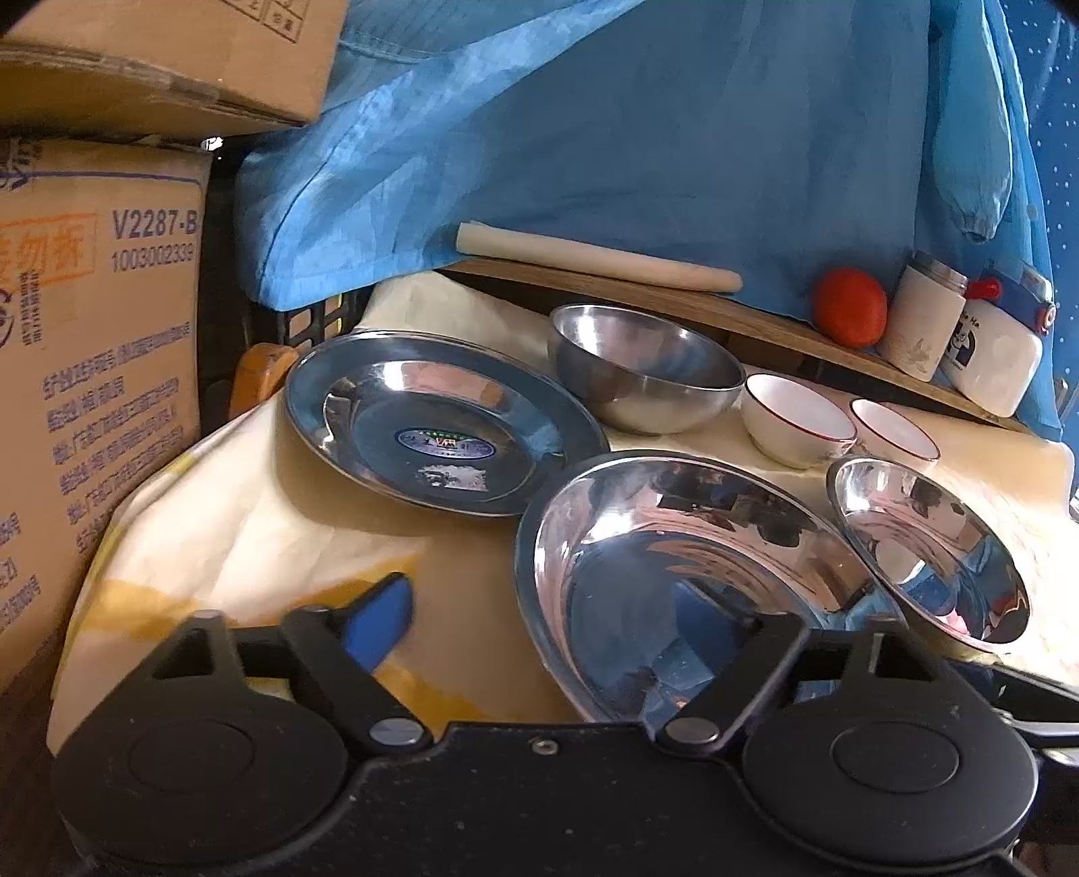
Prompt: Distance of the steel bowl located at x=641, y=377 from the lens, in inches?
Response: approx. 10.0 in

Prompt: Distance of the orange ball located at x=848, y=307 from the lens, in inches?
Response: approx. 13.9 in

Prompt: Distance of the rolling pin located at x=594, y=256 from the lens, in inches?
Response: approx. 13.5 in

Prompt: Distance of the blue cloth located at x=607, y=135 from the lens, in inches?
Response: approx. 12.8 in

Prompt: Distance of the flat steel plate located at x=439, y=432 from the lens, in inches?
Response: approx. 9.8 in

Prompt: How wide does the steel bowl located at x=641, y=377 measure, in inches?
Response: approx. 4.3 in

